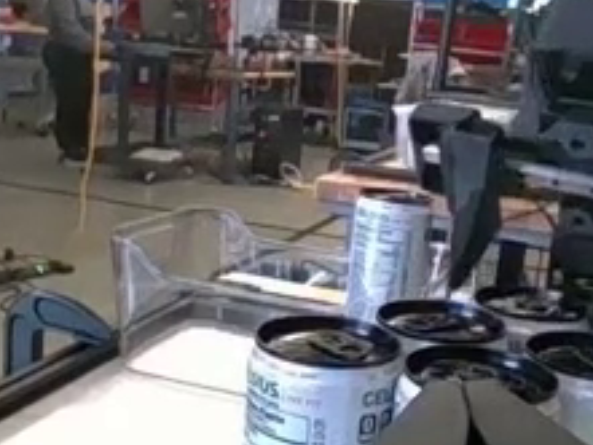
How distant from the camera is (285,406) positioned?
1.010 ft

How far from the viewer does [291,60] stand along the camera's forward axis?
4.956 metres

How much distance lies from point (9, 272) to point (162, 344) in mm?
3565

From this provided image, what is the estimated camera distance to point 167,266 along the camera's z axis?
789 mm

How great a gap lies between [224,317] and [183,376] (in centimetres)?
13.9

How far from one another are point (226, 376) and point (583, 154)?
376 millimetres

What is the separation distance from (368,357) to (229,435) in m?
0.299

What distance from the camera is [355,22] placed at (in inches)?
191.54

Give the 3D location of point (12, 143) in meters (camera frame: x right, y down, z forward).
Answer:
(-1.600, -0.442, 5.194)

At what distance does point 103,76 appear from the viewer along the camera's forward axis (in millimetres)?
5135

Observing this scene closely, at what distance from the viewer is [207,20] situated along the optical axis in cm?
509.4

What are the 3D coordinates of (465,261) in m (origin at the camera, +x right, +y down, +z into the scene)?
(0.083, 0.019, 0.419)

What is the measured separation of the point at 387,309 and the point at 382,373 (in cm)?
7.1

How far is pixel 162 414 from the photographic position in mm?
620

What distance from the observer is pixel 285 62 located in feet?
16.290

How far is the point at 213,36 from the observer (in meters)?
5.119

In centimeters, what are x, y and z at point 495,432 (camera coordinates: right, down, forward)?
(2.0, 2.1, 8.6)
